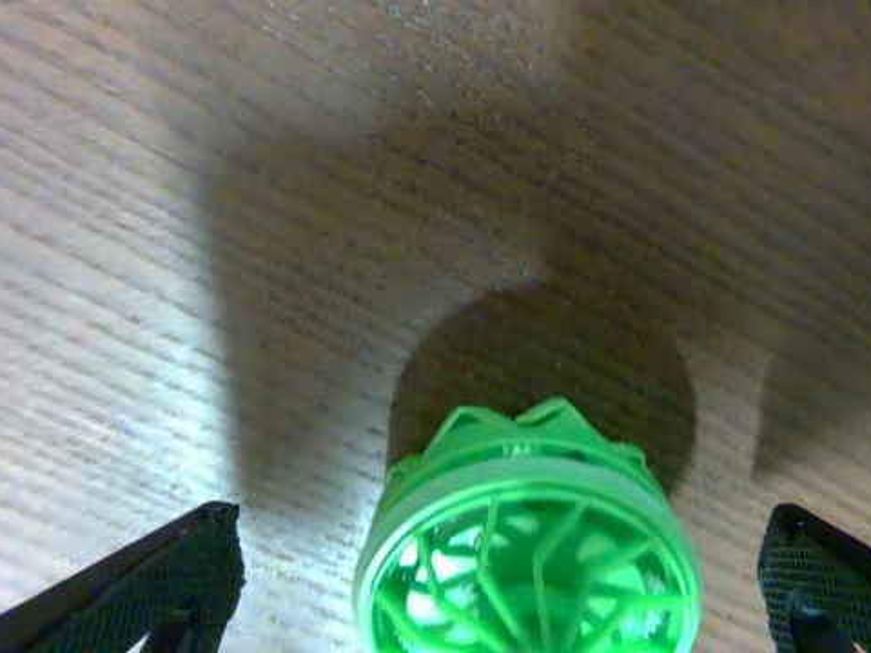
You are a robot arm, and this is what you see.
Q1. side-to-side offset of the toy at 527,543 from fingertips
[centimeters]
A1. Roughly 0.6 cm to the right for the toy at 527,543.

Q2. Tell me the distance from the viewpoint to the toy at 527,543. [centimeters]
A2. The camera is 8.0 cm from the toy at 527,543.

